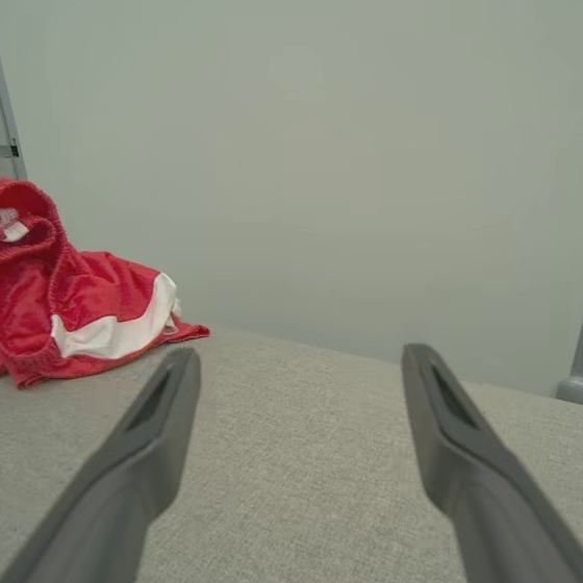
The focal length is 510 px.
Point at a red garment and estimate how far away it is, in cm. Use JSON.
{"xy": [13, 303], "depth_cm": 39.3}
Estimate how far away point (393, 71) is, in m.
0.599
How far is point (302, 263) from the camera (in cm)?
75.7
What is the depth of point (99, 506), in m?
0.071
